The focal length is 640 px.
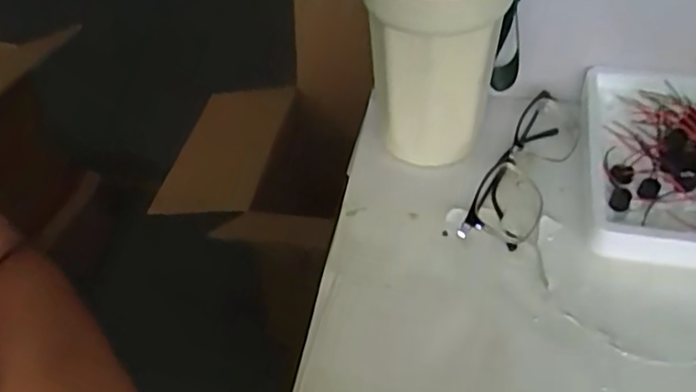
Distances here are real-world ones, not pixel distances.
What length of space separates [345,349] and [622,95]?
0.909 ft

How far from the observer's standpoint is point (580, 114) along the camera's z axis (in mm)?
453

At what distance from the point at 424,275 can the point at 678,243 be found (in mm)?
144

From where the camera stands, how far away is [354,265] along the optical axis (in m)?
0.370

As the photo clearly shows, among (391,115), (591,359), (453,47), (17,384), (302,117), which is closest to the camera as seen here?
(17,384)

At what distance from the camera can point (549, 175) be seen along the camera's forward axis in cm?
41.9

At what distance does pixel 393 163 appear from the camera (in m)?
0.444

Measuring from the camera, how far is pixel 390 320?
350mm

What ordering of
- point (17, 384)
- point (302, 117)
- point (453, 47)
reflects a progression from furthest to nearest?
point (302, 117) > point (453, 47) > point (17, 384)

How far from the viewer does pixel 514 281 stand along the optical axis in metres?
0.363

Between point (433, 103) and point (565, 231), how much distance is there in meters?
0.126

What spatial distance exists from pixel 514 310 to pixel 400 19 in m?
0.172

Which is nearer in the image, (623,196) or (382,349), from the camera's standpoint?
(382,349)

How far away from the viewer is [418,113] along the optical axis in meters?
0.463

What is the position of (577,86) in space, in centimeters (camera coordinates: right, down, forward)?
(17.1, -8.2, 47.8)

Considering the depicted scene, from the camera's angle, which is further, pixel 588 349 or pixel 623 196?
pixel 623 196

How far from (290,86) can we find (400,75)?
647 mm

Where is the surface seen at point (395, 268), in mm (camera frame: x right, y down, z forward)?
(27, 42, 366)

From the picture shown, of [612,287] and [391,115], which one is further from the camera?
[391,115]

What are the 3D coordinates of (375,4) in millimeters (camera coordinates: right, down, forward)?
(15, -106, 353)

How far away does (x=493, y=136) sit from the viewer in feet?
1.605

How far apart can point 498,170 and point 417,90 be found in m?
0.076

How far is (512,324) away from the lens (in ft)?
1.129
